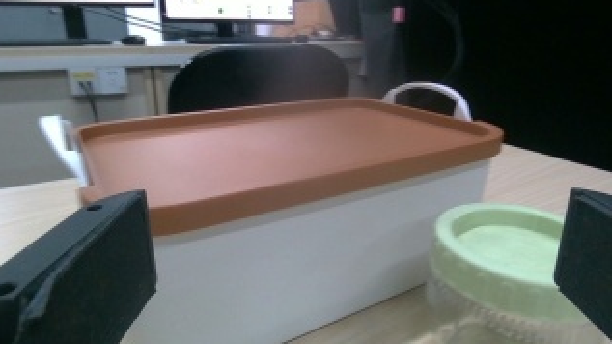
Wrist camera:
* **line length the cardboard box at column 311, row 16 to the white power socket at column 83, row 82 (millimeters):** 1339
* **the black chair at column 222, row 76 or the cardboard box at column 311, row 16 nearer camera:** black chair
